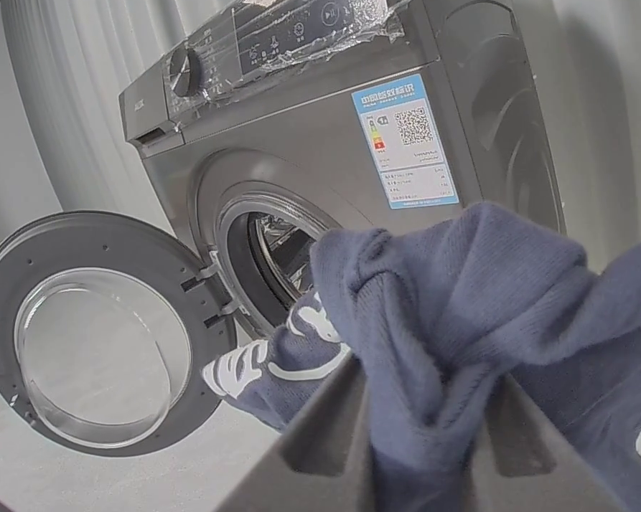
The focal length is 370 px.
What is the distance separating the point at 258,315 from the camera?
0.68 meters

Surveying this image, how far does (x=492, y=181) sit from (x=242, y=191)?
1.056ft

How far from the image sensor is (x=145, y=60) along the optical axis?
133.2cm

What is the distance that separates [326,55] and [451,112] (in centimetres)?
11.2

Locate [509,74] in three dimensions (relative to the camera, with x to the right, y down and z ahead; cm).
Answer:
(22.9, -21.6, 38.0)

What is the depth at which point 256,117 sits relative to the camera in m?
0.38

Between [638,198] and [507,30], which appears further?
[638,198]

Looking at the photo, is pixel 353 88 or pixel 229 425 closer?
pixel 353 88

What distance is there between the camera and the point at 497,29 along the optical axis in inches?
14.22

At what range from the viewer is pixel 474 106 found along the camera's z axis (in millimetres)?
292

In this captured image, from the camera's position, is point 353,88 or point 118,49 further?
point 118,49

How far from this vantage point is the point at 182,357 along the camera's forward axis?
2.228 ft

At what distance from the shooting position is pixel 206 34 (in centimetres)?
37.1

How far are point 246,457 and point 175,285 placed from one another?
0.55 meters

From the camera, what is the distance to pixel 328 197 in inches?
15.16

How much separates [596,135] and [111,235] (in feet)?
3.04

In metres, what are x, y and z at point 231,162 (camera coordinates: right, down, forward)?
(-0.116, -0.114, 0.475)
